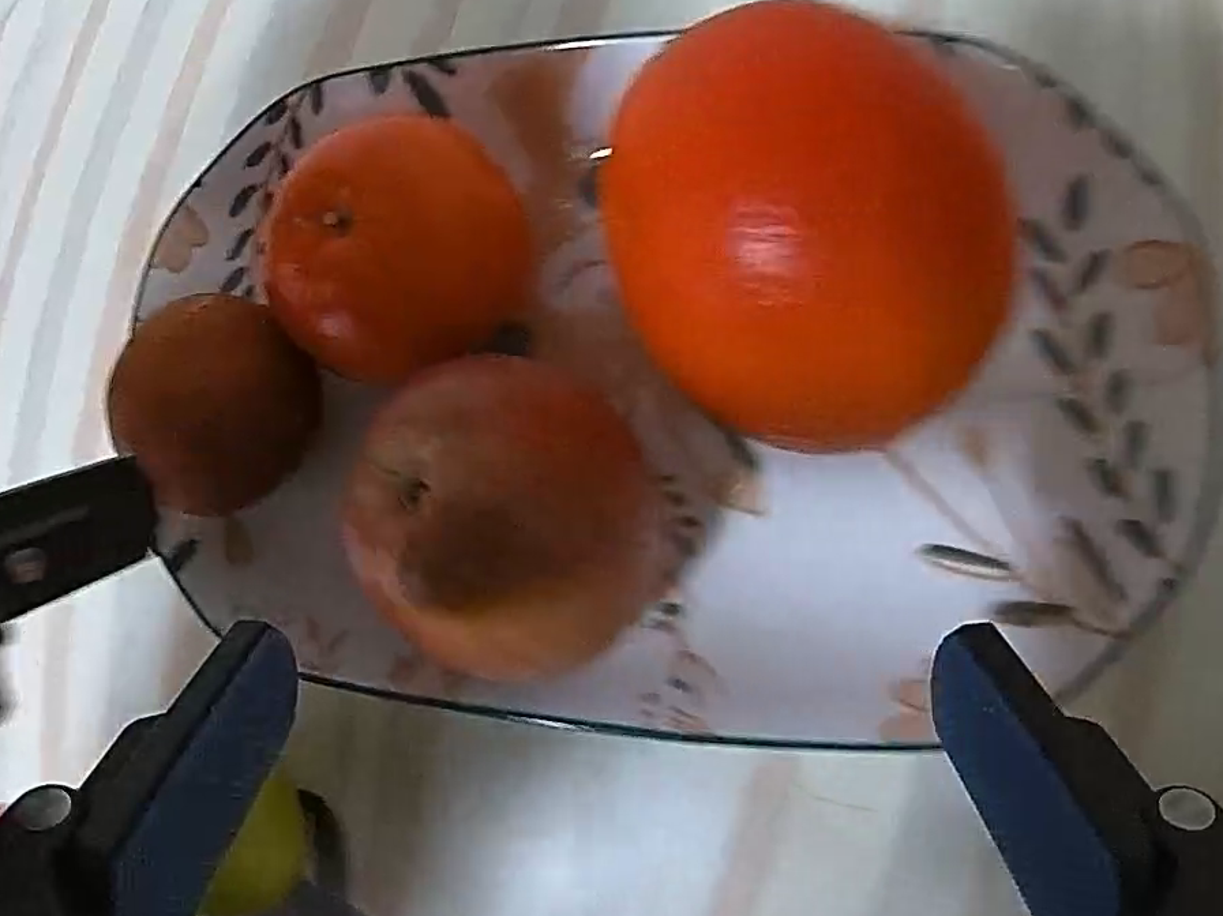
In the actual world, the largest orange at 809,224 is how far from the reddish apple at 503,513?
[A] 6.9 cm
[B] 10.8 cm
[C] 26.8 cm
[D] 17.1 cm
[A] 6.9 cm
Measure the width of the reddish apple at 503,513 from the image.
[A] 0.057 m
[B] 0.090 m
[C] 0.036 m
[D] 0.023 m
[A] 0.057 m
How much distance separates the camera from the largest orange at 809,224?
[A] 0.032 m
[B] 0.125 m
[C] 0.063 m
[B] 0.125 m
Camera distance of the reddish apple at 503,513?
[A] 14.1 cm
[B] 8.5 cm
[A] 14.1 cm
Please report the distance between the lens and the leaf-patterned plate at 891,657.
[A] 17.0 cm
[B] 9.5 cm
[A] 17.0 cm
